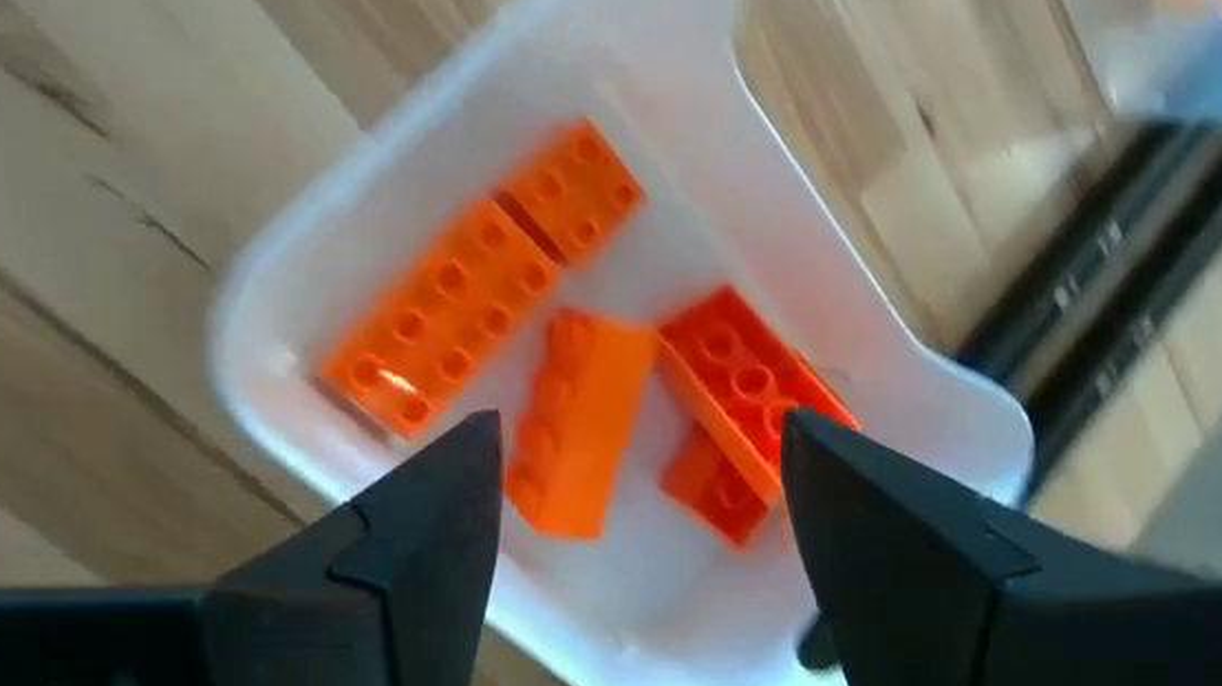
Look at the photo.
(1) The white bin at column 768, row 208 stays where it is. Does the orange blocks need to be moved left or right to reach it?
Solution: right
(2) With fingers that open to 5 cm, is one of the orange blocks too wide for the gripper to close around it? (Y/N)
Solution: N
